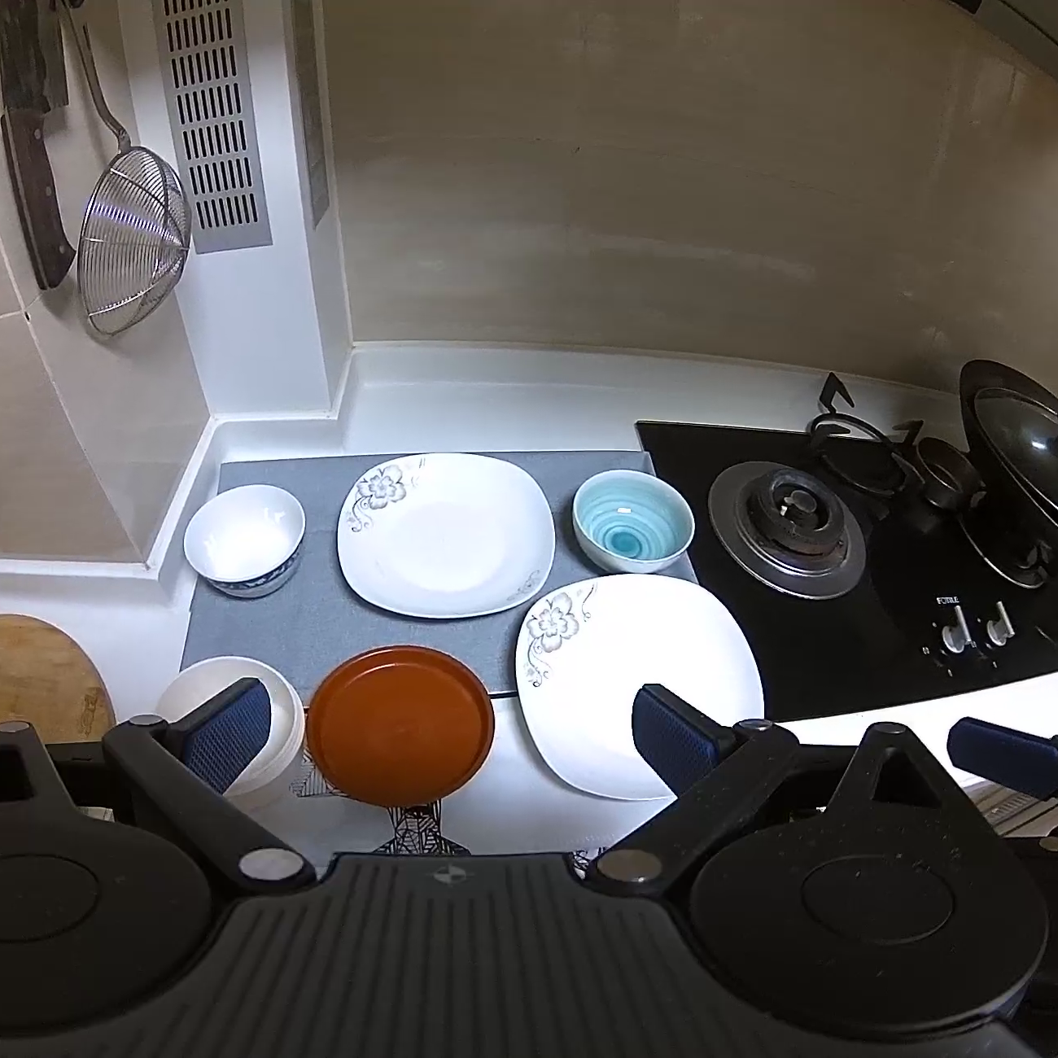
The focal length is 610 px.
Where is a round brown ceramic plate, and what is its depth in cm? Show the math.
Pixel: (401, 721)
Edges: (307, 726), (493, 726)
Size in pixels = 493 − 307 = 186 px
Actual size ≈ 14.9 cm
Distance = focal length × actual size / size in pixels = 610 × 14.9 / 186 = 48.9 cm
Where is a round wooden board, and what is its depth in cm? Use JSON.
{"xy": [8, 666], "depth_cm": 47.8}
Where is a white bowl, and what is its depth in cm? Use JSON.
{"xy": [243, 541], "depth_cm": 53.7}
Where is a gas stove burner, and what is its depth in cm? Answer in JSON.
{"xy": [785, 526], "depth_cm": 57.0}
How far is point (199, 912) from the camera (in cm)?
5.0
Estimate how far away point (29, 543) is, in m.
0.492
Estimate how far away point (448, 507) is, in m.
0.626
